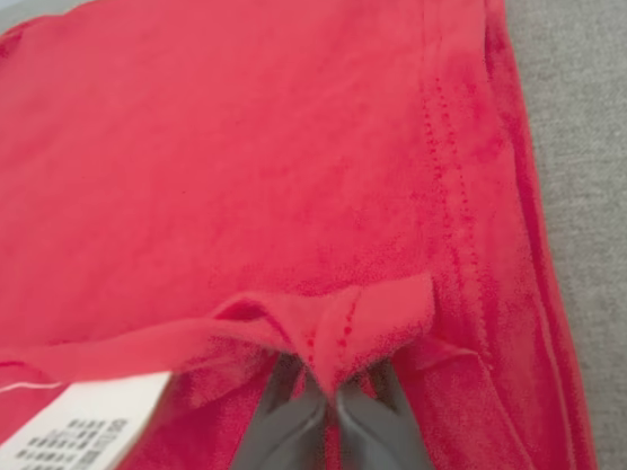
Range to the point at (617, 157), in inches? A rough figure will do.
5 inches.
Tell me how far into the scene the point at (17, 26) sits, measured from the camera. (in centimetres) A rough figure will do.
27 centimetres.
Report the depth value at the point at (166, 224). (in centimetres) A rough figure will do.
16 centimetres.
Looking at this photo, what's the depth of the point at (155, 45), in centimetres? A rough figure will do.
21 centimetres.
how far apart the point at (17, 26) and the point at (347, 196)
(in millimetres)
208 millimetres.
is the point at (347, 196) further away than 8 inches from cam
No.
